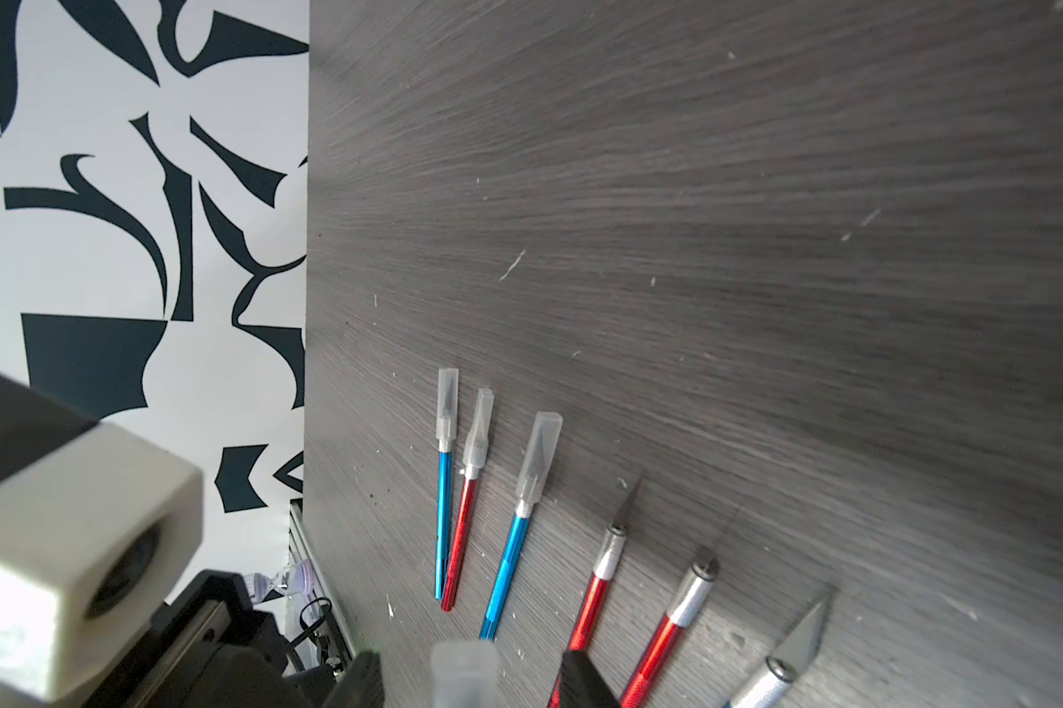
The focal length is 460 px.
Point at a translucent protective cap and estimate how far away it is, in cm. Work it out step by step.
Position in the image: (476, 442)
Endpoints: (472, 469), (484, 388)
Size in the image = √((484 − 472)² + (469 − 388)²) = 82 px
True size ≈ 4.2 cm
Distance = focal length × true size / size in the image = 460 × 4.2 / 82 = 23.6 cm
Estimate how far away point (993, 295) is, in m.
0.095
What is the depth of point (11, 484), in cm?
7.2
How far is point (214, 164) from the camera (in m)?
0.546
